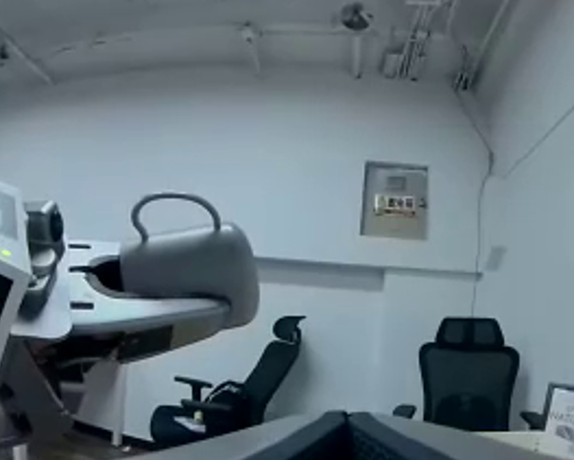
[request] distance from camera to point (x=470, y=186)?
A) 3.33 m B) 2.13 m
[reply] B
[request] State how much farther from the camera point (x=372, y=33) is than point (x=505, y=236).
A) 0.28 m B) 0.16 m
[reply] A
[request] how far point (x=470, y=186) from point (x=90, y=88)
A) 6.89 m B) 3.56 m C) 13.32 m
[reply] B
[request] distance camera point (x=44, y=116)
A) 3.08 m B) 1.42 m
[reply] A
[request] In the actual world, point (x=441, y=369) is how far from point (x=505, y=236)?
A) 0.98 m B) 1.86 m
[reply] A
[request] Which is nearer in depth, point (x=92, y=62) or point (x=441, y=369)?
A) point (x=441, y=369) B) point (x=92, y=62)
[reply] A
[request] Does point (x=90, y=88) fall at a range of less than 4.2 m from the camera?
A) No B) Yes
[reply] B
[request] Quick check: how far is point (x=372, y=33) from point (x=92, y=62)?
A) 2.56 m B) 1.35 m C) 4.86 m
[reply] A
